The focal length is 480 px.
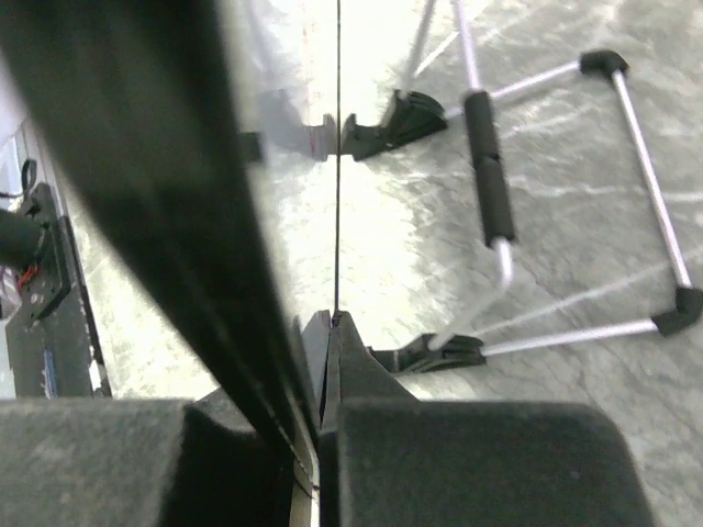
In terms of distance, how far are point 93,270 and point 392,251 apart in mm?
346

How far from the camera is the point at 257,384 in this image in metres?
0.04

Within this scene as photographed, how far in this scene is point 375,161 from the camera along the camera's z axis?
332 millimetres

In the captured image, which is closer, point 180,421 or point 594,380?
point 180,421

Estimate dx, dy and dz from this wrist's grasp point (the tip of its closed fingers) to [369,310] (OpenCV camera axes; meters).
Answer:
(0.019, 0.011, 0.148)

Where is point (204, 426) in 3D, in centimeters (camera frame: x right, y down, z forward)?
(-1.2, 1.3, 3.8)

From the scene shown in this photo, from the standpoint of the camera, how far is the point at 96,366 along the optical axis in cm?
43.2

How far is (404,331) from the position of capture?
0.920ft

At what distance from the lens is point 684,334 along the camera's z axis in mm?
209

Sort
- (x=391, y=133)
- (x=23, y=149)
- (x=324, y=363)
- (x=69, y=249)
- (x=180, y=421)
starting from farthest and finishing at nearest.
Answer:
(x=23, y=149) → (x=69, y=249) → (x=391, y=133) → (x=324, y=363) → (x=180, y=421)

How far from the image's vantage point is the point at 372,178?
0.33m

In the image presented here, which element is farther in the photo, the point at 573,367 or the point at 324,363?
the point at 573,367

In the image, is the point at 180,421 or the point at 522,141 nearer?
the point at 180,421

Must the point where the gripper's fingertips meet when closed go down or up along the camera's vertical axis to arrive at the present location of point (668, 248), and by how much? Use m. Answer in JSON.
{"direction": "up", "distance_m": 0.025}

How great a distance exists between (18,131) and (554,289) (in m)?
0.81

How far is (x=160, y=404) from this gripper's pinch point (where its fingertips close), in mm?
114

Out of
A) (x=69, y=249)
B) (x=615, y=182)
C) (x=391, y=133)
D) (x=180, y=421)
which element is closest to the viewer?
(x=180, y=421)

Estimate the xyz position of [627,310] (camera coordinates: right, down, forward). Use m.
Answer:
(0.129, 0.022, 0.224)

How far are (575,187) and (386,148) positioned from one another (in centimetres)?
12.6

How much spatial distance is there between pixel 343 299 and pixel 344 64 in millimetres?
195

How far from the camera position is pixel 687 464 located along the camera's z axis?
0.20 metres

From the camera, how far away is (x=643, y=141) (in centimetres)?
24.1

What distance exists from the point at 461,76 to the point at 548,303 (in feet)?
0.54

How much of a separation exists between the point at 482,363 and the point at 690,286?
100 mm

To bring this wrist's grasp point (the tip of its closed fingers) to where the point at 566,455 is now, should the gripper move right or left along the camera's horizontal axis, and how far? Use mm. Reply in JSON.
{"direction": "right", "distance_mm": 23}

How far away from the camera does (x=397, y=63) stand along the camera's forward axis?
35.0 centimetres

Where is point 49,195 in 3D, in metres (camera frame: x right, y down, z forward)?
(-0.364, -0.082, 0.565)
